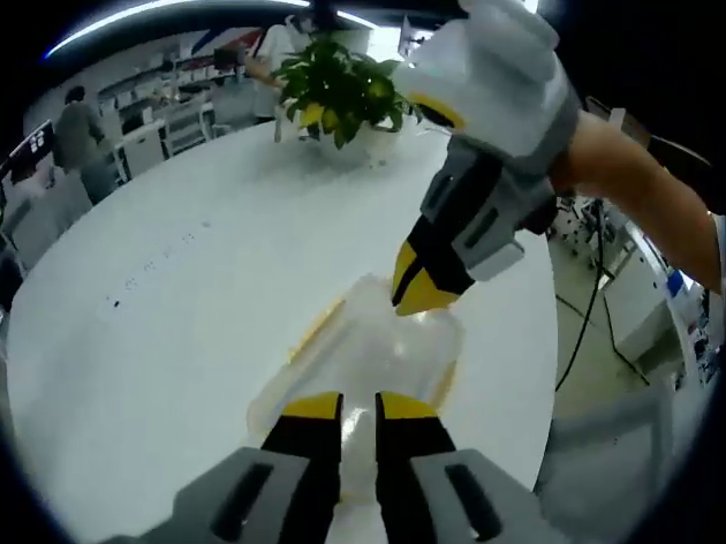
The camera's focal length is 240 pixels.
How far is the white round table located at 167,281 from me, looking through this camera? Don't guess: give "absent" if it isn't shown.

It's 263 millimetres away.

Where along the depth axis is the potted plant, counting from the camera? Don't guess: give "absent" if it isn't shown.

Estimated at 395 millimetres.

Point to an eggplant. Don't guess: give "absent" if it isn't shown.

absent

